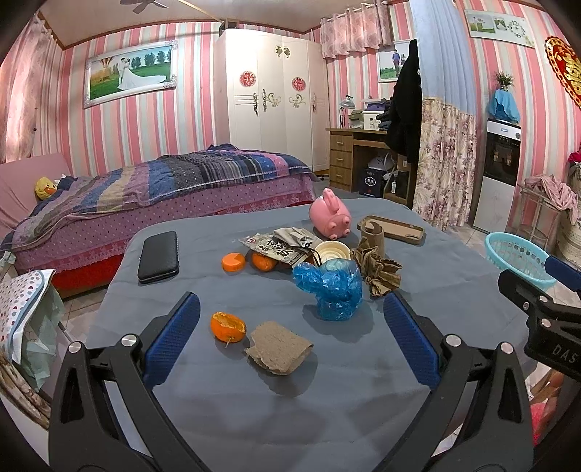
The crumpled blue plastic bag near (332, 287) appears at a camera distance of 249 mm.
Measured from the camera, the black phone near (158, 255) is 372 mm away.
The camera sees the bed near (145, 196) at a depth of 967 mm.
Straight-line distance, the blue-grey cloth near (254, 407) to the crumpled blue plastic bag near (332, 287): 157 mm.
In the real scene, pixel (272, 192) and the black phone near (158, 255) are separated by 1034 mm, point to point.
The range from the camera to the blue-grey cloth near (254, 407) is 160 mm.
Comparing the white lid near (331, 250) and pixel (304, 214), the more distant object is pixel (304, 214).
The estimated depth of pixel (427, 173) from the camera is 1112 mm.
